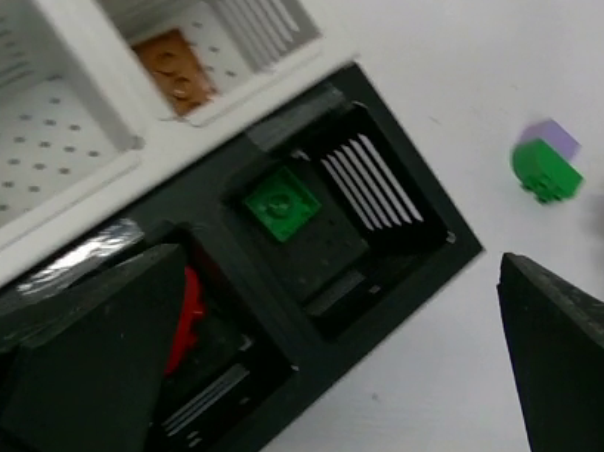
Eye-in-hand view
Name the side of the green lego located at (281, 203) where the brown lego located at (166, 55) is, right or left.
left
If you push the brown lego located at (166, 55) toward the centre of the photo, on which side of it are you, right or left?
left
